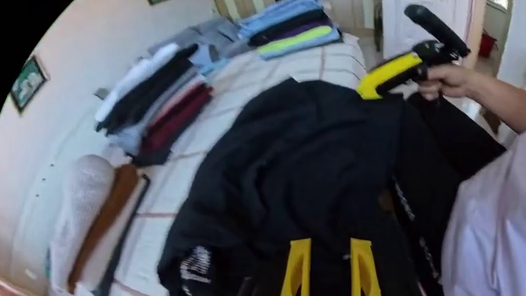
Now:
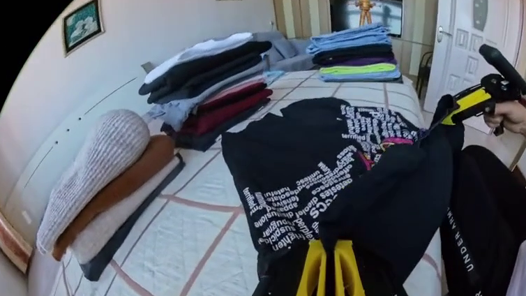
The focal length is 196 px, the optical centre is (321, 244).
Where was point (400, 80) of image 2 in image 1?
[340, 40]
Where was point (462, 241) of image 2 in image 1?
[402, 192]
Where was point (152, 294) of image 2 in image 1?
out of view
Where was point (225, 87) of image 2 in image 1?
[166, 102]
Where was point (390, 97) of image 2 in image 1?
[327, 61]
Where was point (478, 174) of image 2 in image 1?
[417, 121]
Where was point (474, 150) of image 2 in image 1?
[415, 97]
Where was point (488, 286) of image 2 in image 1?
[430, 232]
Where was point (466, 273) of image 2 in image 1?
[410, 222]
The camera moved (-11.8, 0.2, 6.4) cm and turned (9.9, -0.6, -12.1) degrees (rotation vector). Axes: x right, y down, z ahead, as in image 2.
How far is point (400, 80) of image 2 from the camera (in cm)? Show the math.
Same point in image 1: (340, 40)
Lens distortion: too large to triangulate
Depth ≈ 86.6 cm
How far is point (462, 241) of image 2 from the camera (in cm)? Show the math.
Same point in image 1: (402, 192)
Lens distortion: too large to triangulate
Depth ≈ 40.3 cm
